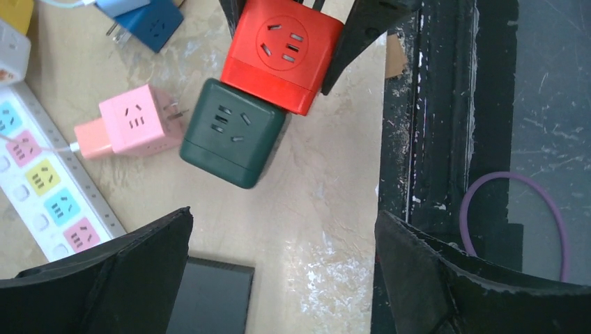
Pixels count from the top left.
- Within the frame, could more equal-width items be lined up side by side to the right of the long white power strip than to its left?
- Yes
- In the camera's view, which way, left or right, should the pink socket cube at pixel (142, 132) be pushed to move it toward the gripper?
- Right
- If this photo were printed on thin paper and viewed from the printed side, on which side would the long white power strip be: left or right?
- Left
